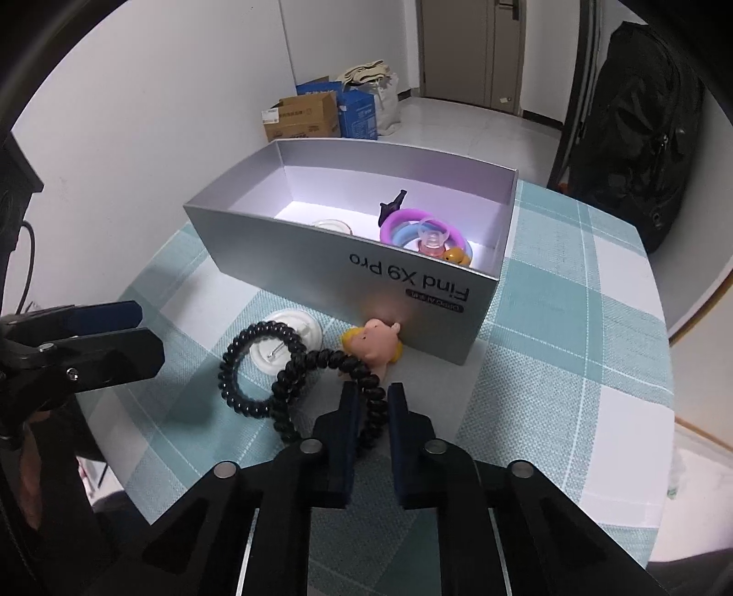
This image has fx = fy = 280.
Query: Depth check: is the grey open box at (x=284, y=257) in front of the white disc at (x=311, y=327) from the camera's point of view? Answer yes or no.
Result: Yes
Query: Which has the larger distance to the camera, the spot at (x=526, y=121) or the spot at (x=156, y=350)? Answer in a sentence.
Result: Seen from the camera, of the spot at (x=526, y=121) and the spot at (x=156, y=350) the further one is the spot at (x=526, y=121).
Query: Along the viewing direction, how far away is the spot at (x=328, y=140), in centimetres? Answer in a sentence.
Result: The camera is separated from the spot at (x=328, y=140) by 16.9 cm.
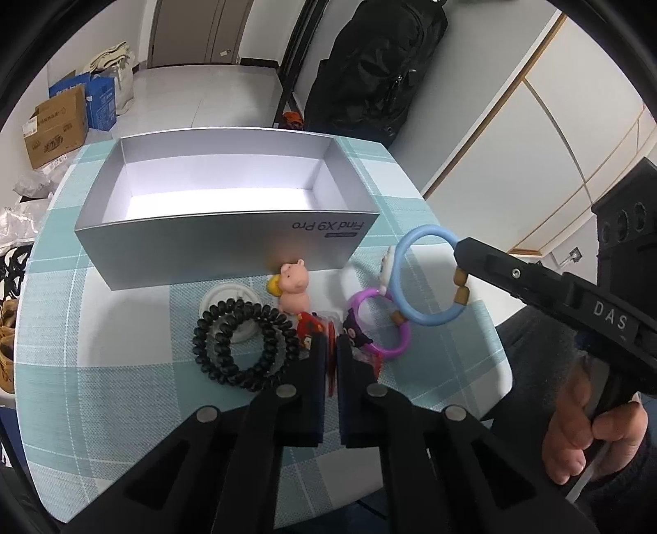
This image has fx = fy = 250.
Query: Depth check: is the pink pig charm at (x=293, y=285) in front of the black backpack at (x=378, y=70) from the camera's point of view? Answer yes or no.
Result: Yes
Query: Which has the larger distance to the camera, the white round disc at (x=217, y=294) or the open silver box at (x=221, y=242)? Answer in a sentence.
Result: Seen from the camera, of the white round disc at (x=217, y=294) and the open silver box at (x=221, y=242) the further one is the white round disc.
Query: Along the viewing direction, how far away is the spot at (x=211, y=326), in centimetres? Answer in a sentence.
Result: The camera is separated from the spot at (x=211, y=326) by 14.0 cm.
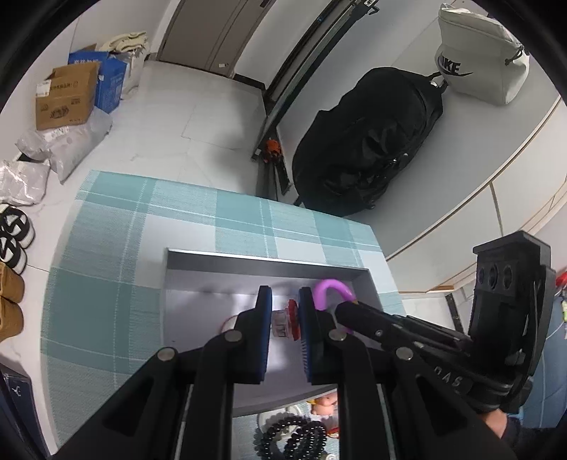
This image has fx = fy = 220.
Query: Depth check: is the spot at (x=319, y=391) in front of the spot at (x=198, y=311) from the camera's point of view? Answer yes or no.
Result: Yes
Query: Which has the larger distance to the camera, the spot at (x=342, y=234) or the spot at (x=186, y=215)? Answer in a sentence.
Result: Seen from the camera, of the spot at (x=342, y=234) and the spot at (x=186, y=215) the further one is the spot at (x=342, y=234).
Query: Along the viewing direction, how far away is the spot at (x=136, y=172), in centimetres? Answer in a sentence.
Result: The camera is separated from the spot at (x=136, y=172) by 67.6 cm.
